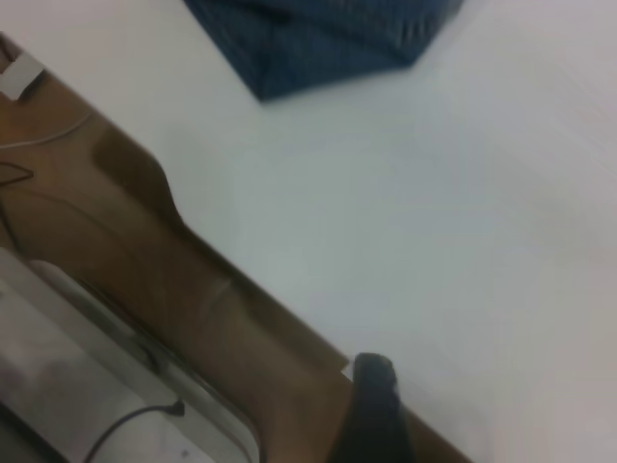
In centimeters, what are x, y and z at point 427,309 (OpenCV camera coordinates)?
(8.8, 5.1, 41.5)

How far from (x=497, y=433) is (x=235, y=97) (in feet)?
0.986

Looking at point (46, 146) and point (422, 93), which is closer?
point (422, 93)

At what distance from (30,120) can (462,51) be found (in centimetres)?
111.4

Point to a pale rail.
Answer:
[105,387]

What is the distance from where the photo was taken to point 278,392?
1208mm

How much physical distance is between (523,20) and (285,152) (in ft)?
0.688

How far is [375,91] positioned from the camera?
1.445 feet

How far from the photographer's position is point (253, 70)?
0.436m

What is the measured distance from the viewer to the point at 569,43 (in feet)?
1.478

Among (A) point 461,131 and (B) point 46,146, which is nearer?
(A) point 461,131

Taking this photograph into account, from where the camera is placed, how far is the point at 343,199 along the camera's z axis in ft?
1.399

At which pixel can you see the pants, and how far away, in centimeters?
[319, 39], 44.1 centimeters

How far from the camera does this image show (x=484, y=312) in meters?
0.415

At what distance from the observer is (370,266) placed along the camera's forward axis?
0.419m

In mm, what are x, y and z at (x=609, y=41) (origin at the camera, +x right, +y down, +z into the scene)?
(234, -149, 452)

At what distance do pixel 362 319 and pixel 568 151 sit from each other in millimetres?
197

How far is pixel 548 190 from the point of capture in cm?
43.1
